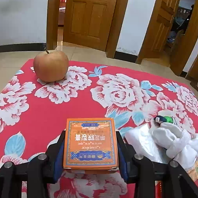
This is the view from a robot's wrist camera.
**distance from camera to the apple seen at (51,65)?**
20 cm

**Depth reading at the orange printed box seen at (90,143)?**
9 cm

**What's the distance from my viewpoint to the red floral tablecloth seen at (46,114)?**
17 cm

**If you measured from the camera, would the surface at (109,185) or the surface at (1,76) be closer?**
the surface at (109,185)

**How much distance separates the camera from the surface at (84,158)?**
9 cm

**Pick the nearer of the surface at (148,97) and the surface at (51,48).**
the surface at (148,97)

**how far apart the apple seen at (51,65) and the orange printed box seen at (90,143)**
16 cm

